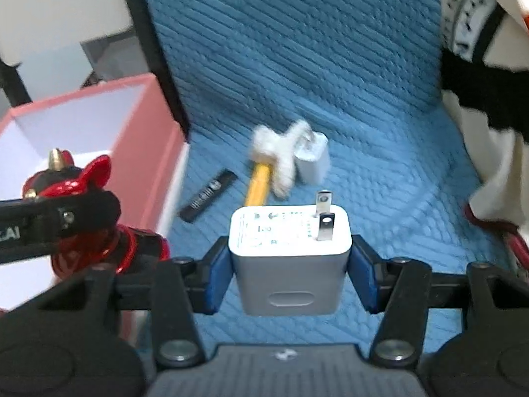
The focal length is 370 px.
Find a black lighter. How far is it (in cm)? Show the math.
Location: (208, 195)
Opposite edges: (181, 220), (233, 171)
Size in pixels = √((233 − 181)² + (220 − 171)²) = 71 px
Actual size ≈ 9.0 cm
Distance from the camera = focal length × actual size / size in pixels = 370 × 9.0 / 71 = 46.9 cm
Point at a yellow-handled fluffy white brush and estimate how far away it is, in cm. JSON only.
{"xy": [267, 167], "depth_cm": 45.2}
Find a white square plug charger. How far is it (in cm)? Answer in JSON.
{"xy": [290, 263], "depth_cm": 12.7}
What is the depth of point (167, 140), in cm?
48.4
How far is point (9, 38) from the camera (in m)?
0.46
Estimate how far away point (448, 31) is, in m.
0.44
